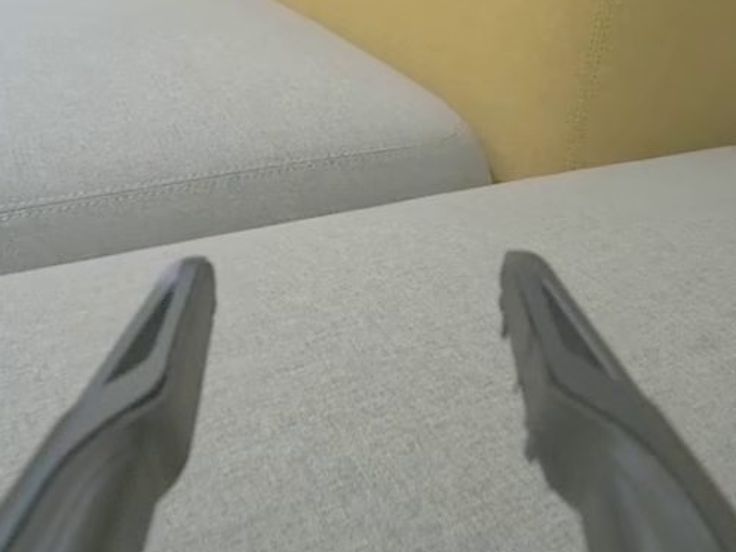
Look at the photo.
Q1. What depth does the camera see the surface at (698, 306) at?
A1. 0.336 m.

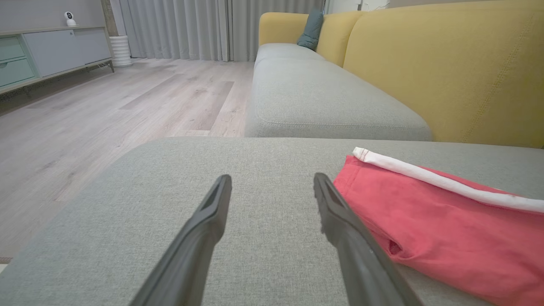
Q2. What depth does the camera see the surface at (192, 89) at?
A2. 1.984 m.

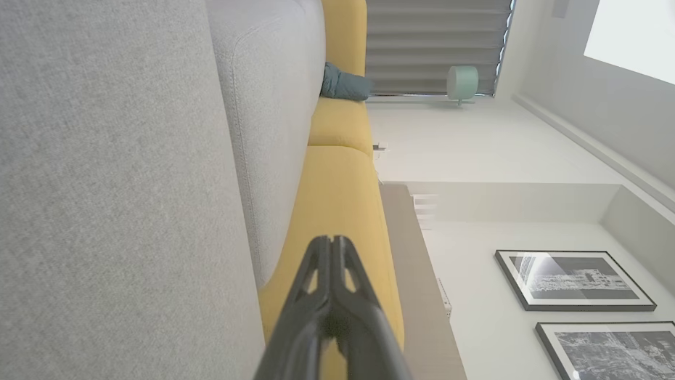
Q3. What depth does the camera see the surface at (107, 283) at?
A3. 0.185 m.

